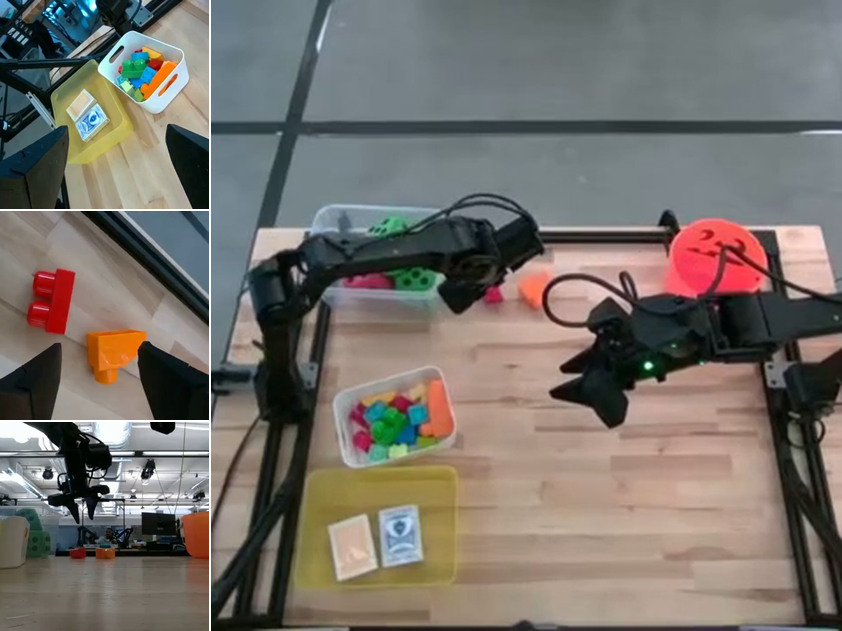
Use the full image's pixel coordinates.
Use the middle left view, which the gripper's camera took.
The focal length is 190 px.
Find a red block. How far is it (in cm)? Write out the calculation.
Pixel: (52, 301)
Endpoints: (44, 329), (55, 273)
Size in the image = √((55 − 44)² + (329 − 273)²) = 57 px
Physical size ≈ 5.6 cm
Distance = focal length × physical size / size in the image = 190 × 5.6 / 57 = 18.7 cm
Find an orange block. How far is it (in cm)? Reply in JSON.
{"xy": [114, 351], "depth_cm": 20.8}
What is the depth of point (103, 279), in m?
0.235
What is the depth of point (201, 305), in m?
0.277
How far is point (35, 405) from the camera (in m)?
0.064
